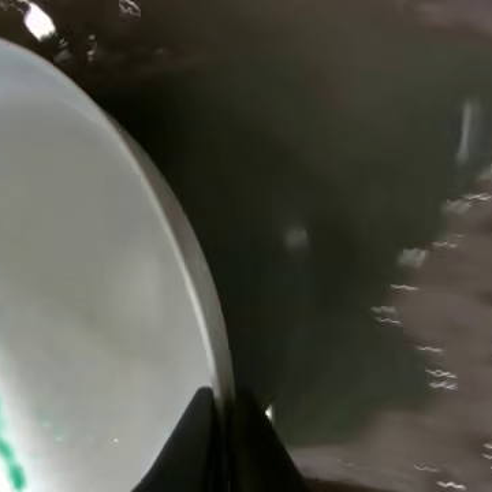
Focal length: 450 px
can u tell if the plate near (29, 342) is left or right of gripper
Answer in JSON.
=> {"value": "left"}
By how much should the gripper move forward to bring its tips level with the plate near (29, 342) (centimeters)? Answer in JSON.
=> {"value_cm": 4.6}
